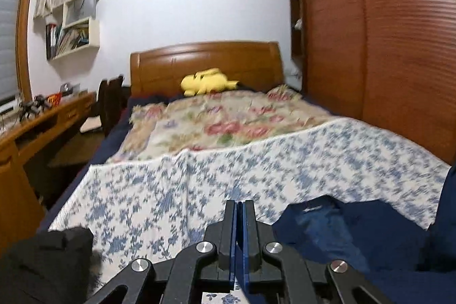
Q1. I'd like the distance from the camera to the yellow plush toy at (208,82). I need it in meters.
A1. In this image, the depth of the yellow plush toy at (208,82) is roughly 1.567 meters.

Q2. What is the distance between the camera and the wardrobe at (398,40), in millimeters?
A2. The z-distance from the camera to the wardrobe at (398,40) is 688 millimeters.

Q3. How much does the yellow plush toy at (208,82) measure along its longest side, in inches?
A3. Physically, the yellow plush toy at (208,82) is about 14.9 inches in length.

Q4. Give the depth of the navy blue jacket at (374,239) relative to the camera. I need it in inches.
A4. Along the camera's viewing axis, the navy blue jacket at (374,239) is 13.5 inches out.

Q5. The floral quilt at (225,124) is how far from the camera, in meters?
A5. From where the picture was taken, the floral quilt at (225,124) is about 1.078 meters away.

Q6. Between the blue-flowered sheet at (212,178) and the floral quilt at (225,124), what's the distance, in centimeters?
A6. The distance of the blue-flowered sheet at (212,178) from the floral quilt at (225,124) is about 52.2 centimeters.

